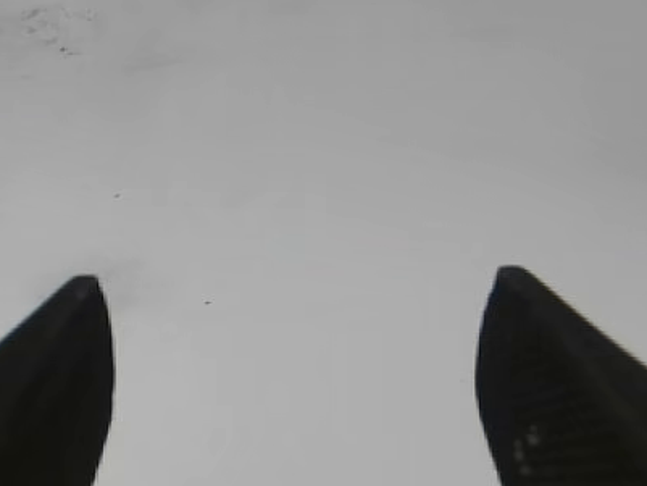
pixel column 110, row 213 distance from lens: 15.0 inches
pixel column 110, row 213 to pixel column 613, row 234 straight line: 9.2 inches
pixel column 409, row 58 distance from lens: 16.8 inches
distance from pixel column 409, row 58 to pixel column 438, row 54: 0.6 inches
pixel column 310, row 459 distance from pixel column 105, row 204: 6.2 inches
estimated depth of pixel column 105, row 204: 15.1 inches
